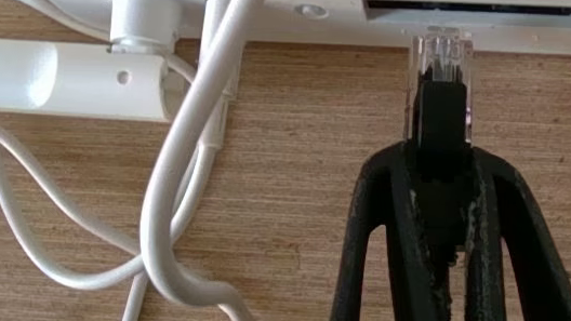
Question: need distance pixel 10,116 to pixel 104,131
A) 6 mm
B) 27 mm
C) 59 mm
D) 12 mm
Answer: B

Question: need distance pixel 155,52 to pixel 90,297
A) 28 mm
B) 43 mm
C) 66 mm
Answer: C

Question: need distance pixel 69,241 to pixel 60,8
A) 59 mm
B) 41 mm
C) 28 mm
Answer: A

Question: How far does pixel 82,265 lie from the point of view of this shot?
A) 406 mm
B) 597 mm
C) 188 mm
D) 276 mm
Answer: C

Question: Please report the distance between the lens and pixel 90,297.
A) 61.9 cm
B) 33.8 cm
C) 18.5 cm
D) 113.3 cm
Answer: C

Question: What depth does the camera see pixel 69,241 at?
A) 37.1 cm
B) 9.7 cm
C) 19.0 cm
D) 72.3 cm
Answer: C

